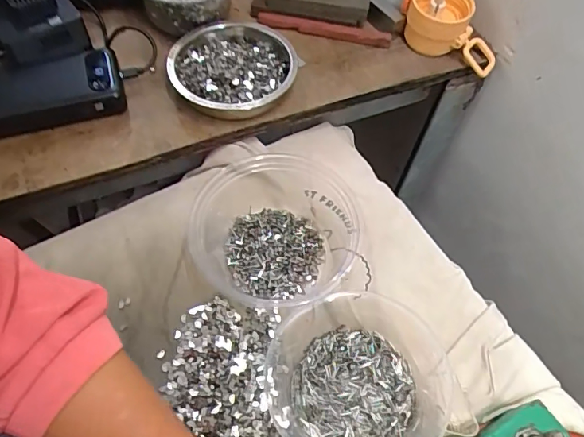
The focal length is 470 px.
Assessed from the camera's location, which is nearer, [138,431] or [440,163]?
[138,431]

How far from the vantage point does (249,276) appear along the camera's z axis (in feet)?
1.318

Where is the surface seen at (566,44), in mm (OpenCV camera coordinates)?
(270, -171, 460)

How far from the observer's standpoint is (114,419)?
0.837 feet

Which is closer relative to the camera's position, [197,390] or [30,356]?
[30,356]

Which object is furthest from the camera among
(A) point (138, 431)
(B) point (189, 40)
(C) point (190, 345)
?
(B) point (189, 40)

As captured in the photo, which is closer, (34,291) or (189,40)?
(34,291)

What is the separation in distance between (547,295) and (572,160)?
0.584 feet

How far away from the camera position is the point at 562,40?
461mm

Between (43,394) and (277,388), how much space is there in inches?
6.21

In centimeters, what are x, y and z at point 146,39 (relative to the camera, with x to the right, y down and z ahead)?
(-15.6, -19.1, 49.9)

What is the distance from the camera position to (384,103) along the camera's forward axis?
53.1cm

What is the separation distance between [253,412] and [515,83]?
0.445m

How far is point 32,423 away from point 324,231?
0.265 meters

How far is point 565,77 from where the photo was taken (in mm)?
472

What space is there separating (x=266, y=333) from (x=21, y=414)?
17.5 cm

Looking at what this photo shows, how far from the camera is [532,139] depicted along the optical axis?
0.541m

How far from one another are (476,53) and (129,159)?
0.386 metres

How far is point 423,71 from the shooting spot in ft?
1.675

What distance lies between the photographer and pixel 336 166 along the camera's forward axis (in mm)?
473

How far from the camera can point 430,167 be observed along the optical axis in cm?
66.9

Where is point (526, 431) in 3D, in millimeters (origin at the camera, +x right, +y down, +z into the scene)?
(148, 134, 296)

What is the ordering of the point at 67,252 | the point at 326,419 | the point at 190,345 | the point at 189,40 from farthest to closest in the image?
the point at 189,40, the point at 67,252, the point at 190,345, the point at 326,419
